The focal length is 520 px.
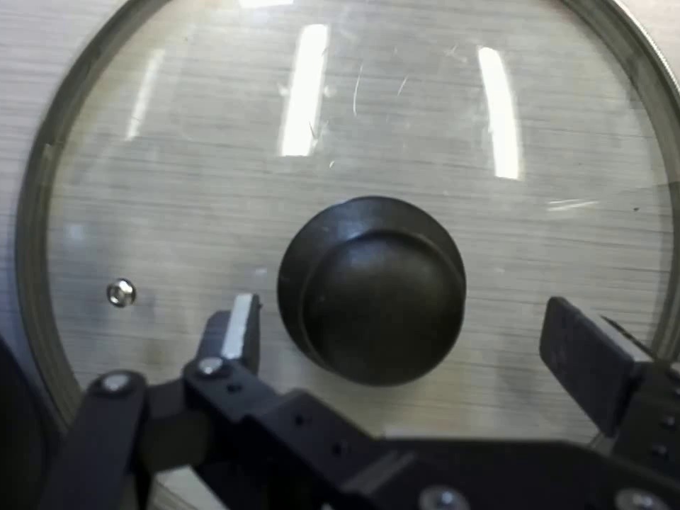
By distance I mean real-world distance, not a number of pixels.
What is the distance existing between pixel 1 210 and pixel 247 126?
10.0 cm

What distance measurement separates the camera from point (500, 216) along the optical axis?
0.198 metres

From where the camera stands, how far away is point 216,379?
0.357 ft

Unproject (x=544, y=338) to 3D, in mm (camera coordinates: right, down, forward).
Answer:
(63, 26, 166)

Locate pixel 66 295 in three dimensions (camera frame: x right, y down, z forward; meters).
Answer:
(-0.106, 0.016, 0.194)

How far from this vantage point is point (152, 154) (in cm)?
18.8

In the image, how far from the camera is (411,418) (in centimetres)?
20.5

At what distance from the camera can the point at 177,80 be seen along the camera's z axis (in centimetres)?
18.5

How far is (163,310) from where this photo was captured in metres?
0.196

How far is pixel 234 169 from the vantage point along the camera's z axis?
190 mm

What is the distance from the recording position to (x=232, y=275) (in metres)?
0.195

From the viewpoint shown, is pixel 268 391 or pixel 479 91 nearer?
pixel 268 391

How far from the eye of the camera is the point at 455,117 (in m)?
0.192

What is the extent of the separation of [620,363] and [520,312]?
72 millimetres

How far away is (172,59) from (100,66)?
26 mm

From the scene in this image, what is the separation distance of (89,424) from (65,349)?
0.398ft

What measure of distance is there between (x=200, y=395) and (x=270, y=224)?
0.320ft

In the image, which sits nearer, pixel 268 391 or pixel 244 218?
pixel 268 391

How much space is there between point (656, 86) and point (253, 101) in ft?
0.470

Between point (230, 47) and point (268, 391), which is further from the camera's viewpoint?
point (230, 47)

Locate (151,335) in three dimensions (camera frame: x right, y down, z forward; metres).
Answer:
(-0.073, 0.031, 0.197)
